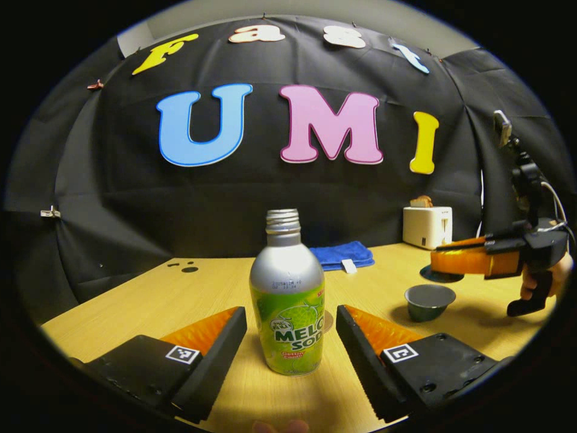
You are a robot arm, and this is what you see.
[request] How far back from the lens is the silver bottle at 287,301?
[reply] 13.0 centimeters
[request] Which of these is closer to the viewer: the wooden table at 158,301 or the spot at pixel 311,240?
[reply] The wooden table at 158,301
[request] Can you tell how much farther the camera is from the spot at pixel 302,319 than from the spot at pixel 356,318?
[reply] 2.0 centimeters
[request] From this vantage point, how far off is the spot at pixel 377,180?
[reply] 54.5 centimeters
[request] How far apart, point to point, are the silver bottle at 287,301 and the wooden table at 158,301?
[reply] 33.9 centimeters
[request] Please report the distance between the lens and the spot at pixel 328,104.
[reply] 46.8 centimeters
